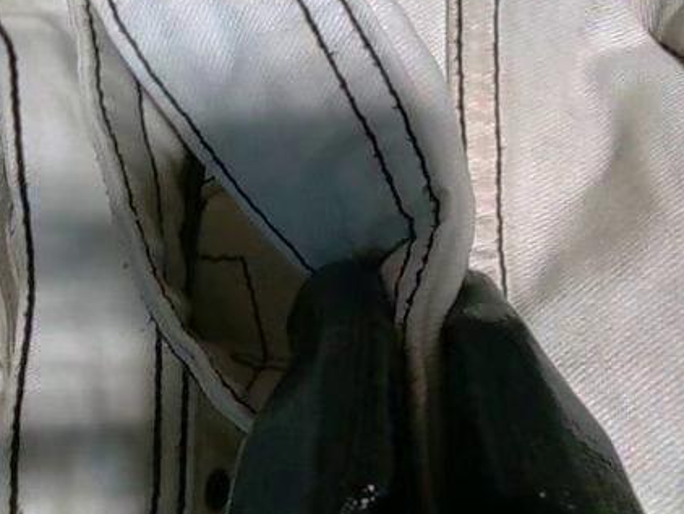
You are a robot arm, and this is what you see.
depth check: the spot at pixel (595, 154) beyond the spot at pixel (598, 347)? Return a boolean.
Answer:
True
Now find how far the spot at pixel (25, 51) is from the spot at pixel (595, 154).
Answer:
4 in.
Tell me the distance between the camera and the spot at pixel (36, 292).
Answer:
4 in.
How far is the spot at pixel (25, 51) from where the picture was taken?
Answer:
4 in.
